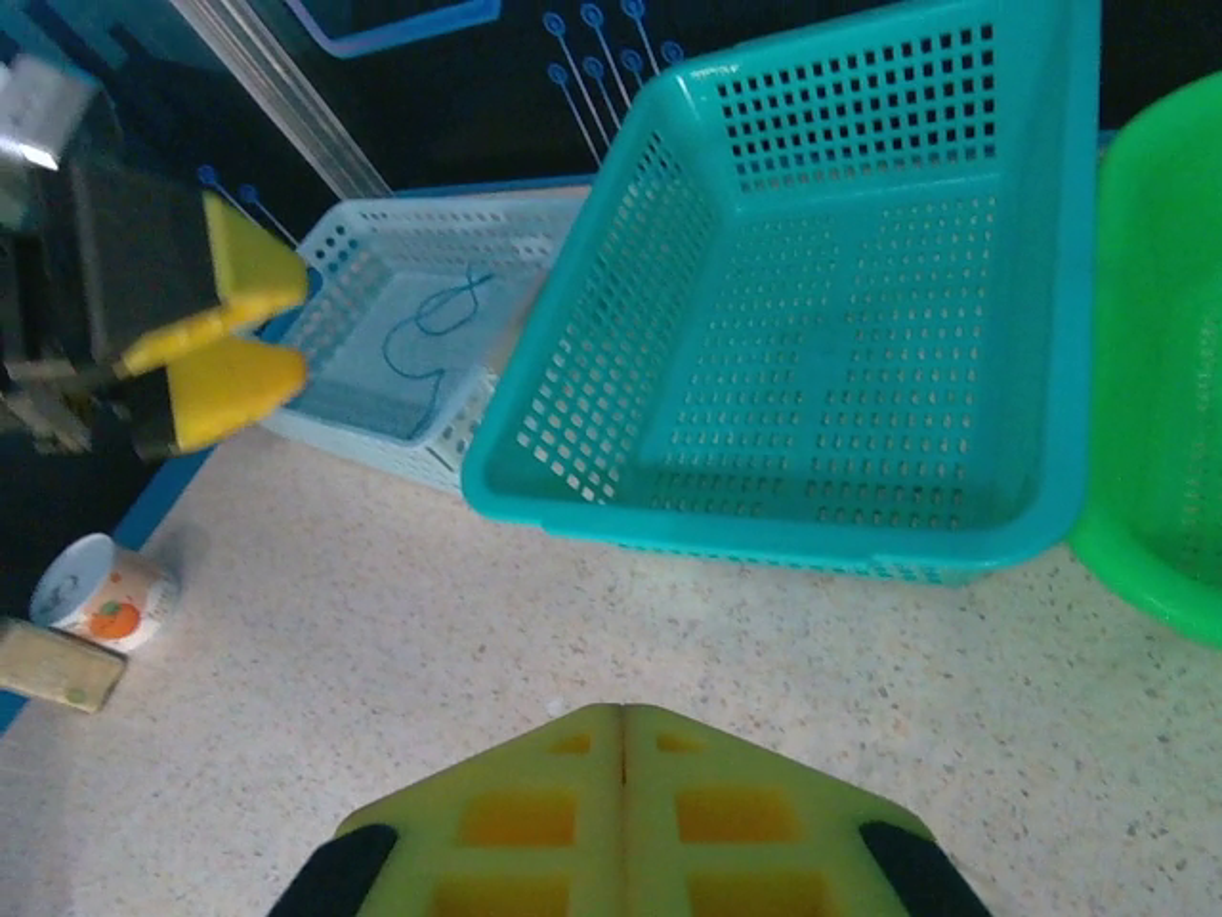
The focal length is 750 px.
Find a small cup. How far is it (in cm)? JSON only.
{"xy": [100, 593], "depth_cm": 52.8}
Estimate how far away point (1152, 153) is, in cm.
32.4
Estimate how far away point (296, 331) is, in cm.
64.8
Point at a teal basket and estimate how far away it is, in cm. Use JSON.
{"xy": [804, 352], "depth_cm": 44.8}
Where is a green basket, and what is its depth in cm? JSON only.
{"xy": [1148, 476], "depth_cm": 32.5}
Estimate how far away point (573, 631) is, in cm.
41.6
